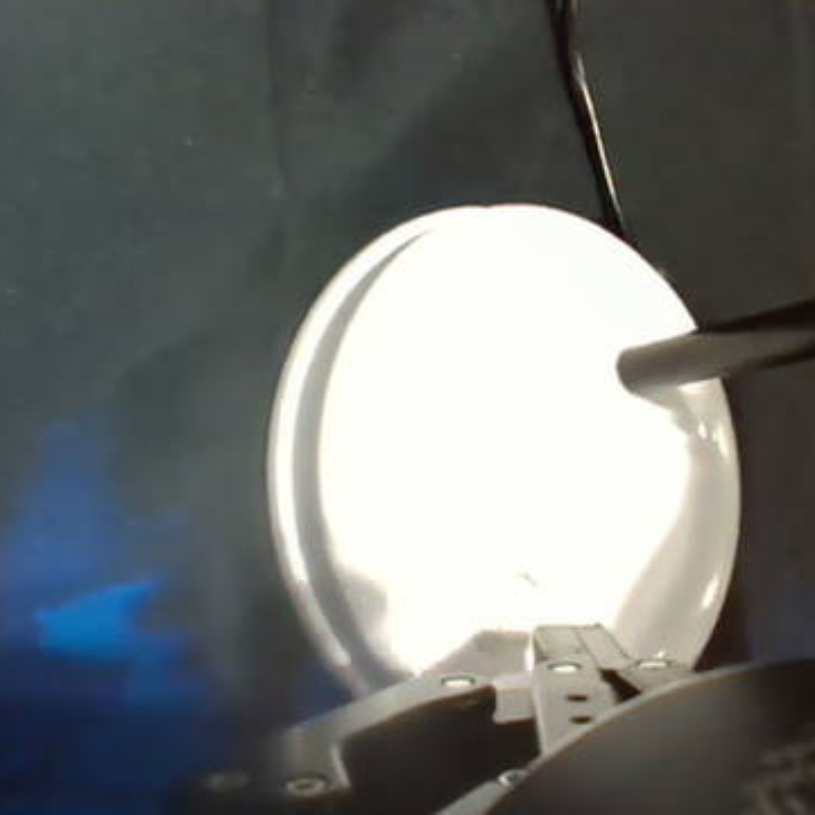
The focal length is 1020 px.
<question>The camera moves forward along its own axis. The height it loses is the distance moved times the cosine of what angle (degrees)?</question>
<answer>36 deg</answer>
